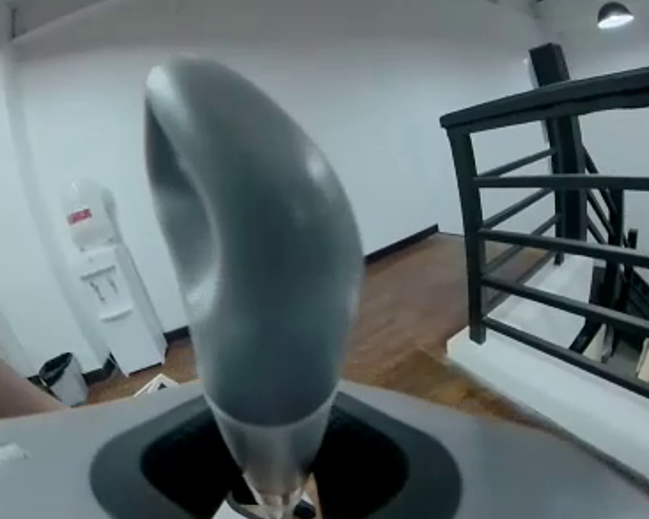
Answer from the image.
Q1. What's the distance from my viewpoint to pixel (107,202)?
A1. 140.3 cm

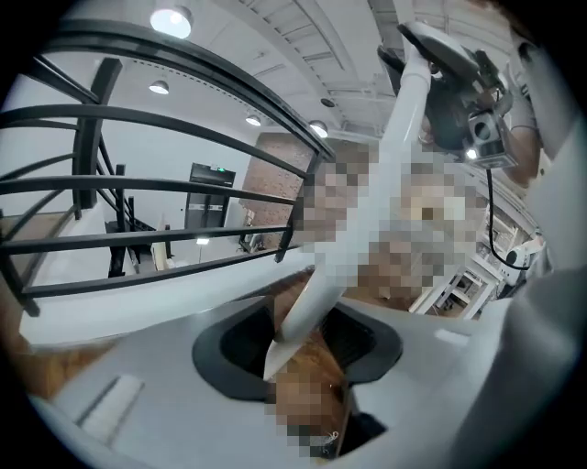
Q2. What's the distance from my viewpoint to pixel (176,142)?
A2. 328.1 cm

